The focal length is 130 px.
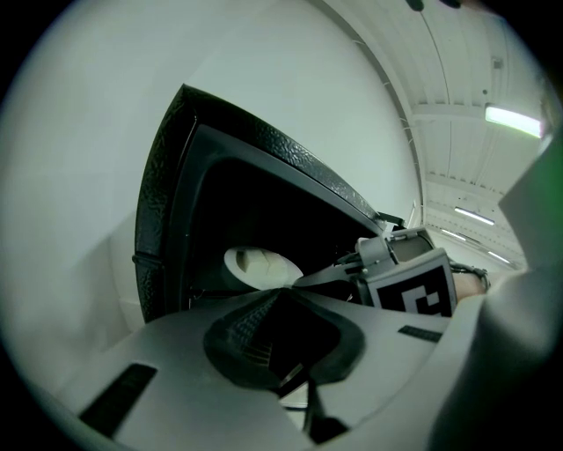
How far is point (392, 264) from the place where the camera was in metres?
0.095

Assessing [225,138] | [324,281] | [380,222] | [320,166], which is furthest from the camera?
[380,222]

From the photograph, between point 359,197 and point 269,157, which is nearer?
point 269,157

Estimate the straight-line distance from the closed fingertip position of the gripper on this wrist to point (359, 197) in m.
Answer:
0.135

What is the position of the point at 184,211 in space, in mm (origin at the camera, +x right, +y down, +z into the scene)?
(-67, -9, 81)

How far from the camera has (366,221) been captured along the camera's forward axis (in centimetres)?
18.4

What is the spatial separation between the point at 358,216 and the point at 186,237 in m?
0.192

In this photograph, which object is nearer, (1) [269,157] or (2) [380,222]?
(1) [269,157]

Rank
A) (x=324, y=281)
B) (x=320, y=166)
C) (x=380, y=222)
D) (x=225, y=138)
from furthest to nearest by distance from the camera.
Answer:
(x=380, y=222) → (x=324, y=281) → (x=320, y=166) → (x=225, y=138)

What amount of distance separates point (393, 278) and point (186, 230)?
16.3 cm

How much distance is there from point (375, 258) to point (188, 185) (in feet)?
0.556

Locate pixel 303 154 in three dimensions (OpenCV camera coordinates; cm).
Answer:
(1.8, -5.3, 9.3)

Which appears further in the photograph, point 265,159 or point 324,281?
point 324,281

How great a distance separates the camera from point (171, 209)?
0.076 metres

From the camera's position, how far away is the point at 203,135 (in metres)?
0.060

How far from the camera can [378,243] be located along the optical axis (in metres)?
0.119

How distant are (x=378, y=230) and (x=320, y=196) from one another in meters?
0.196

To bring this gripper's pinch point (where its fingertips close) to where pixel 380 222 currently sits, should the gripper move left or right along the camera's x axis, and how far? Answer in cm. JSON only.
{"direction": "right", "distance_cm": 18.7}

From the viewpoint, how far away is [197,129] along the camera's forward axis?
2.68 inches

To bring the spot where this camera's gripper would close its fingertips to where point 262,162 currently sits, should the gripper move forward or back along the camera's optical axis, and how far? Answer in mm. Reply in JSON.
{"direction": "back", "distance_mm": 30}

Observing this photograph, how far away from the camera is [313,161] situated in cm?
9.9

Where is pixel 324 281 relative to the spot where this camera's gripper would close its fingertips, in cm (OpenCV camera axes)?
(4.3, 1.2, 3.4)

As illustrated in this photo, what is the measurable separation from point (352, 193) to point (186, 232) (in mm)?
168

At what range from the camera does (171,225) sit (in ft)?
0.258

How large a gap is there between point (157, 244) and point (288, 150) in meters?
0.117

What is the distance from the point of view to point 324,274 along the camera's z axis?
0.154m

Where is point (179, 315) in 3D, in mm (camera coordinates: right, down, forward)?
(-53, 48, 52)
